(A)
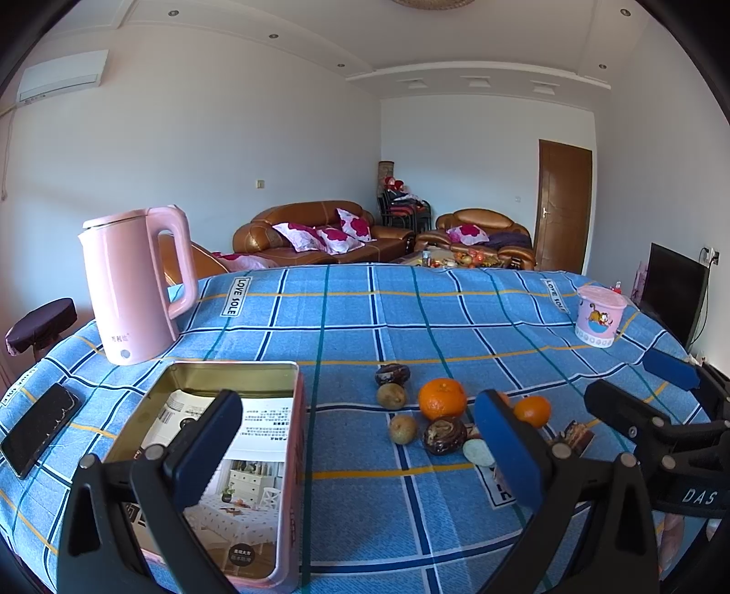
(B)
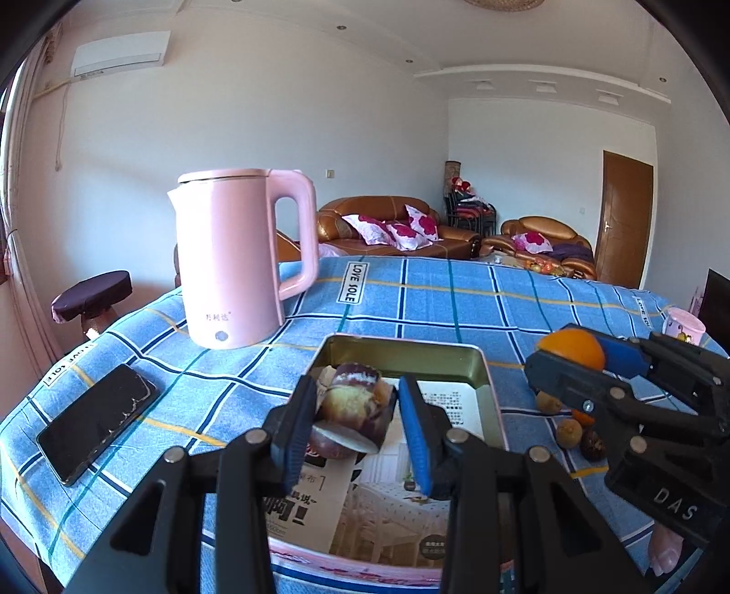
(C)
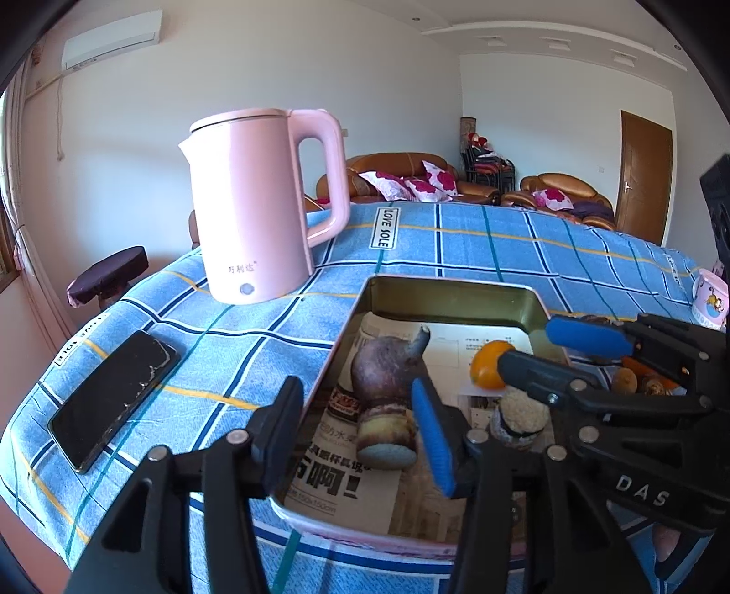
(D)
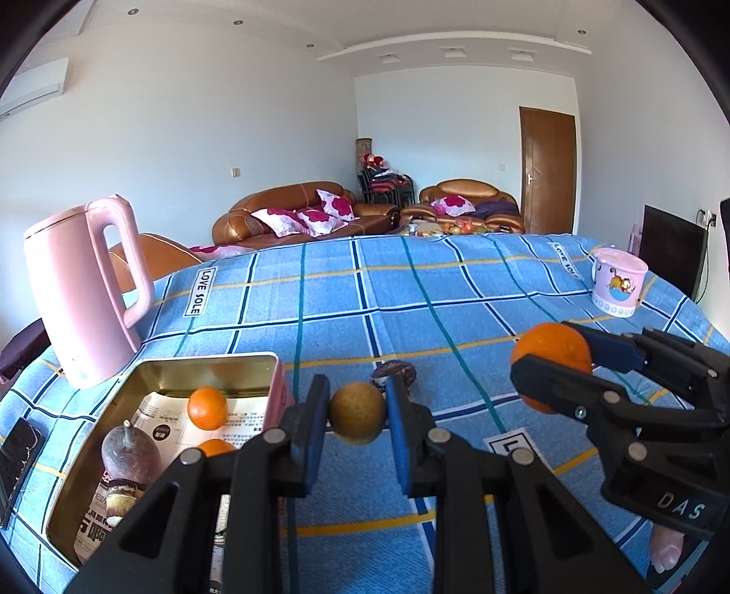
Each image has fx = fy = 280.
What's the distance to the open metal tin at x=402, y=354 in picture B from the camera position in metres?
Estimated at 0.27 m.
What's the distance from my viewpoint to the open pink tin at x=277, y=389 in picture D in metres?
Close to 0.18 m.
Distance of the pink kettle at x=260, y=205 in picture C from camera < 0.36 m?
yes
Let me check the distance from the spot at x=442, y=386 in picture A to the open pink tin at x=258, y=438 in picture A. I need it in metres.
Estimated: 0.18 m.
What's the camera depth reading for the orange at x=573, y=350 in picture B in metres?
Roughly 0.10 m.
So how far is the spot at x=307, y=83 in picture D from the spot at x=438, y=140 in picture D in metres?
approx 2.08 m
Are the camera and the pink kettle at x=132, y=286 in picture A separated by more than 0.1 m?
yes
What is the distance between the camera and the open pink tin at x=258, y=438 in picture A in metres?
Maybe 0.22 m.
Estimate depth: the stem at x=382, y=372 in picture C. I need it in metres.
Somewhere near 0.15 m.
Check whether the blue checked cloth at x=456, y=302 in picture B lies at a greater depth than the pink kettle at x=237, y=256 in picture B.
yes
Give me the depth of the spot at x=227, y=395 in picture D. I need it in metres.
It's roughly 0.22 m from the lens.
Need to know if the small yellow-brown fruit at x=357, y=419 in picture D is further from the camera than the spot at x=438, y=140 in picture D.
no
